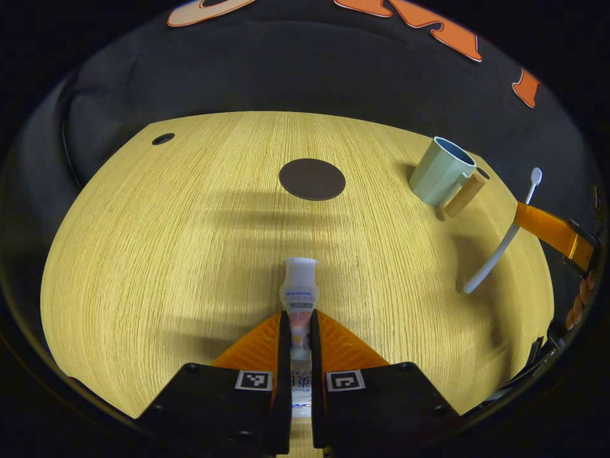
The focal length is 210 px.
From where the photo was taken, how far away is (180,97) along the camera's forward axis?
325 mm

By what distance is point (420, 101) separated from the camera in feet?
1.225

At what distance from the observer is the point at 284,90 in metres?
0.364

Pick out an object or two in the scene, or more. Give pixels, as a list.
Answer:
- toothpaste (298,296)
- table (159,268)
- dark round coaster (312,178)
- cup (441,172)
- toothbrush (497,251)

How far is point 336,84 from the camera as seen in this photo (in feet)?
1.165
